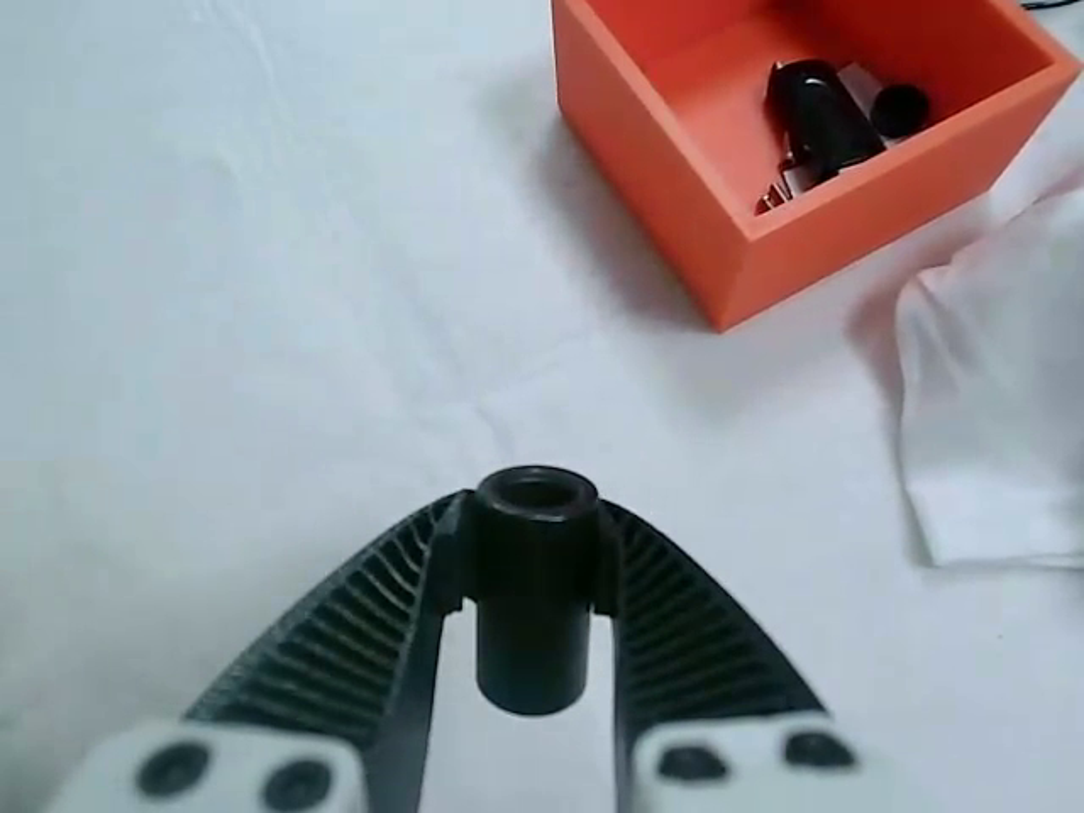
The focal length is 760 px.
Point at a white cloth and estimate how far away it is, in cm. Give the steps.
Location: (1000, 407)
Endpoints: (989, 234), (989, 563)
Size in pixels = 563 - 234 = 329 px
Physical size: about 8.3 cm
Depth = focal length * physical size / size in pixels = 760 * 8.3 / 329 = 19.2 cm
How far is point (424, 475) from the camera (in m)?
0.214
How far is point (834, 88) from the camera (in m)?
0.231
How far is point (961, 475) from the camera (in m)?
0.201
